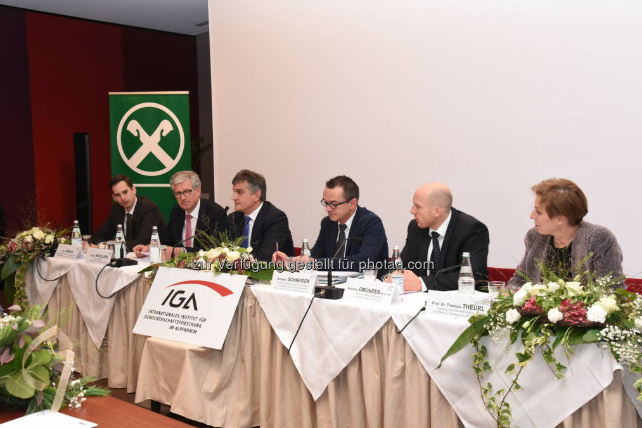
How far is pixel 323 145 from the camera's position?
17.2 feet

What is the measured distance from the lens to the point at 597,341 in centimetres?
182

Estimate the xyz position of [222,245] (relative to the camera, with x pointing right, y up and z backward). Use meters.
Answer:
(-0.50, -0.16, -3.17)

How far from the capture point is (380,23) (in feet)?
15.7

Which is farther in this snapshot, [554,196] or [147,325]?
[147,325]

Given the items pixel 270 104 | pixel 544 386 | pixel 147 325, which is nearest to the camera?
pixel 544 386

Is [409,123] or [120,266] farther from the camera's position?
[409,123]

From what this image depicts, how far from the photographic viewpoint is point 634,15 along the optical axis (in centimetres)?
357

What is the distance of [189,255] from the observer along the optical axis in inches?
129

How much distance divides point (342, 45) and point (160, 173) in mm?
2102

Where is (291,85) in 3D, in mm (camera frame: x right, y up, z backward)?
(-257, 1136, -5477)

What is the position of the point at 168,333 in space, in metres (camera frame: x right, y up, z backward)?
(-0.74, -0.58, -3.02)

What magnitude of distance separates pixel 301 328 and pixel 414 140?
2328 millimetres

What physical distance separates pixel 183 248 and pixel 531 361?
89.6 inches

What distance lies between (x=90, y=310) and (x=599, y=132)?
10.6 feet

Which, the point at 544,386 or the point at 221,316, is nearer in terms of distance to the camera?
the point at 544,386

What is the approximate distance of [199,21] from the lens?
7335mm

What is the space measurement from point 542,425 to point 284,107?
13.4ft

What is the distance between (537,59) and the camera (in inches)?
156

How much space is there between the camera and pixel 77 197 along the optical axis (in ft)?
21.3

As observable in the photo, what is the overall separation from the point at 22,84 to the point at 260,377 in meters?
5.67

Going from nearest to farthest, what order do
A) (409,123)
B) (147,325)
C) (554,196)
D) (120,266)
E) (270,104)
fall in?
(554,196), (147,325), (120,266), (409,123), (270,104)

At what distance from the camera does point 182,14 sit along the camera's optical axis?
276 inches
